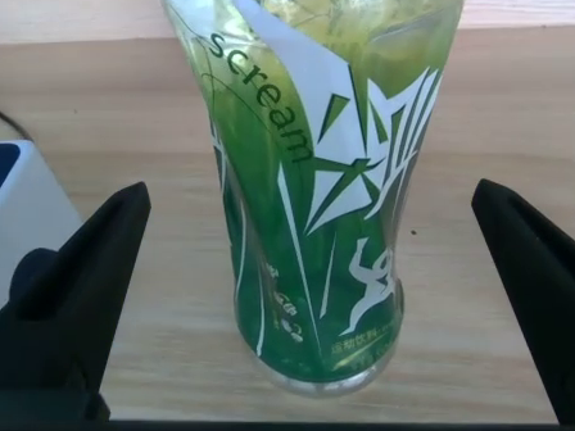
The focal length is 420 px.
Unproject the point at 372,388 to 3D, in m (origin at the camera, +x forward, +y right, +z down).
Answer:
(0.172, 0.035, 0.071)

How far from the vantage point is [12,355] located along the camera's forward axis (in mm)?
68

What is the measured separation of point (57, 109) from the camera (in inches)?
14.68

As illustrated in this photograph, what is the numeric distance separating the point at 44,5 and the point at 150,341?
1.485ft

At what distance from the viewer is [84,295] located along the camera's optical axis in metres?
0.08

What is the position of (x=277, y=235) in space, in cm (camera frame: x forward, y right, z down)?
(11.1, -0.3, 0.5)

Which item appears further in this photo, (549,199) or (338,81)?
(549,199)

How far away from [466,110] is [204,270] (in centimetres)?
23.4

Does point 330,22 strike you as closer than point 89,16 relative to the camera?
Yes

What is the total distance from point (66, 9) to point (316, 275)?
0.50 m

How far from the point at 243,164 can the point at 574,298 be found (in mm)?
74

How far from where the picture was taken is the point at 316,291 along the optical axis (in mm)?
125

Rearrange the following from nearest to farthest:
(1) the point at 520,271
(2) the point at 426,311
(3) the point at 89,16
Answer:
(1) the point at 520,271
(2) the point at 426,311
(3) the point at 89,16

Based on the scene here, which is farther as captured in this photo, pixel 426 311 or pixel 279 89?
pixel 426 311

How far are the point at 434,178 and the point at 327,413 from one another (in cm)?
16.3

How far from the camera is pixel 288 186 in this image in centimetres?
9.7

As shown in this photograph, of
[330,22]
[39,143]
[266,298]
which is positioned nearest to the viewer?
[330,22]

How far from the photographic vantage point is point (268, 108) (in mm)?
84

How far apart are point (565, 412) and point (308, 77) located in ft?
0.27

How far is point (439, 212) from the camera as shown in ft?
0.80

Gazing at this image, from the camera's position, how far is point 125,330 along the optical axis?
0.20 meters

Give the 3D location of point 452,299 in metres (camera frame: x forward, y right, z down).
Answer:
(0.199, 0.078, 0.040)

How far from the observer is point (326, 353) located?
147 mm
